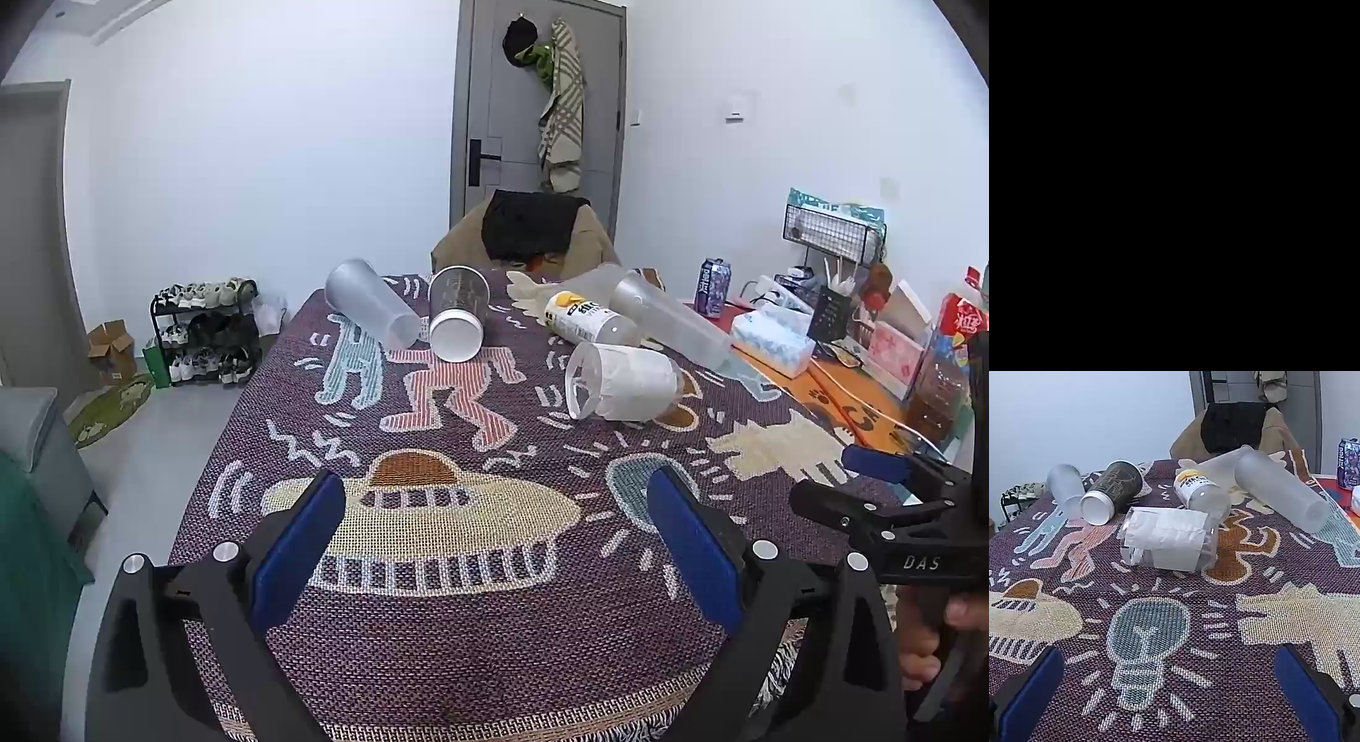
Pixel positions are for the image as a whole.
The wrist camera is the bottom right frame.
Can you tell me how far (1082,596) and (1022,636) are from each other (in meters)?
0.09

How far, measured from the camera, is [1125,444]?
1.80 meters

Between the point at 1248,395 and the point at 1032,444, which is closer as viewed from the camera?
the point at 1248,395

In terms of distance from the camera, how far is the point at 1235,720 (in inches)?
6.36

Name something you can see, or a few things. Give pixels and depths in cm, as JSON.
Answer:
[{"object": "drink can", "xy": [1350, 462], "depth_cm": 45.7}, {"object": "yellow-labelled cup", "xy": [1200, 490], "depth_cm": 38.0}]

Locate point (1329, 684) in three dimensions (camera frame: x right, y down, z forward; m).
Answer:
(0.054, 0.043, 0.073)

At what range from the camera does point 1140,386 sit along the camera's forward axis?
1.55m

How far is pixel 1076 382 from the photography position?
5.064 ft

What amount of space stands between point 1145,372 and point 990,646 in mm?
1839

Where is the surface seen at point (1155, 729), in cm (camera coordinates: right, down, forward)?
(-1.3, 12.4, 16.3)

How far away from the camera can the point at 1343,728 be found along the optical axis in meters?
0.05

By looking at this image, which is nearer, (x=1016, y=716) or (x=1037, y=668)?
(x=1016, y=716)

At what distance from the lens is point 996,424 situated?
1711 mm

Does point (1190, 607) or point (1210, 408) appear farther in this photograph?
point (1210, 408)

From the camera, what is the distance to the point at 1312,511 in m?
0.33

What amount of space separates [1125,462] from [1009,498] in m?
1.87

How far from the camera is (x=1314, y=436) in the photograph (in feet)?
5.16

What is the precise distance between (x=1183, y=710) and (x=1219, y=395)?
1.82 meters
